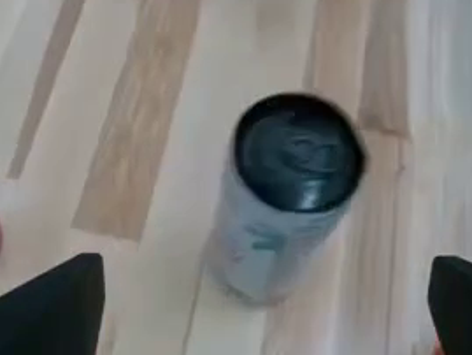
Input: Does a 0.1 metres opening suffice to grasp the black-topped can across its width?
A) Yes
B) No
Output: A
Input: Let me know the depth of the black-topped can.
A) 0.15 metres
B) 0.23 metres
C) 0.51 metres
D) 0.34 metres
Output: B
